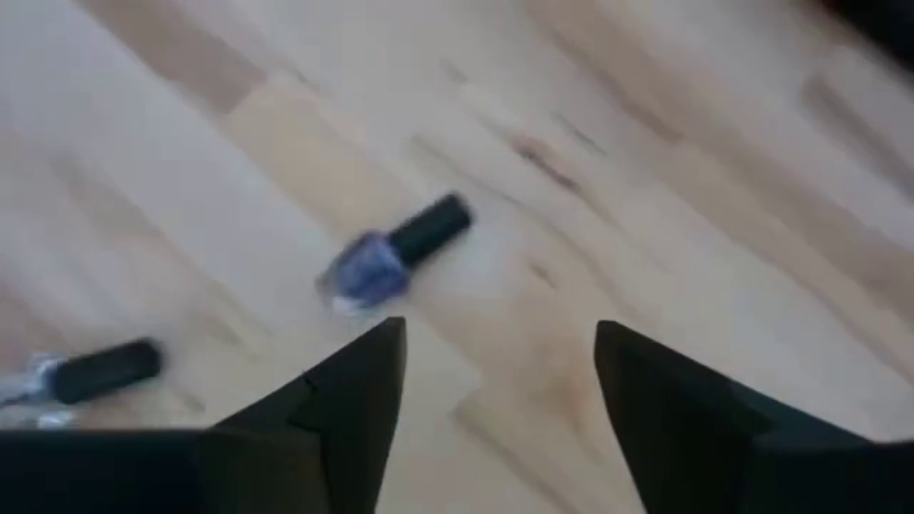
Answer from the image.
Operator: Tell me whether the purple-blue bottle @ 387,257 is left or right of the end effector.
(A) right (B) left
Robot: B
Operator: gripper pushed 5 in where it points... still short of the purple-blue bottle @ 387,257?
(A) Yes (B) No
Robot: B
